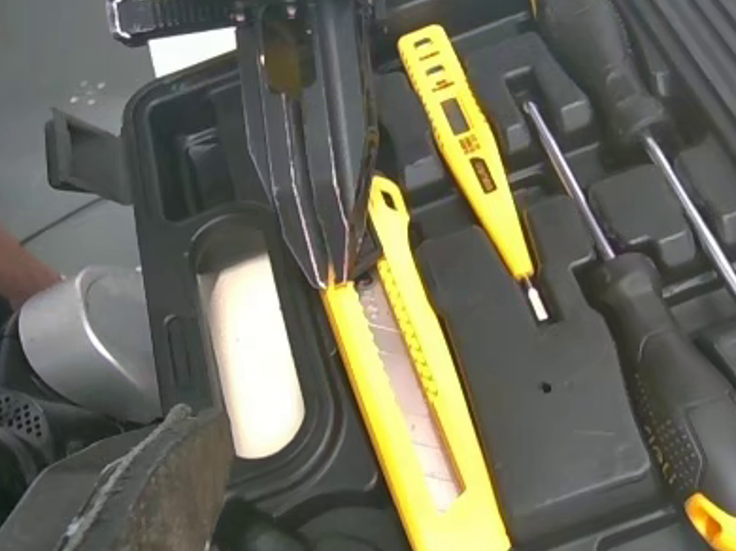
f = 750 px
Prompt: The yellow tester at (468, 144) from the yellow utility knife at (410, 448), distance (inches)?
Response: 4 inches

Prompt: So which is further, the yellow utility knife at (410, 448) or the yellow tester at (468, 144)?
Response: the yellow tester

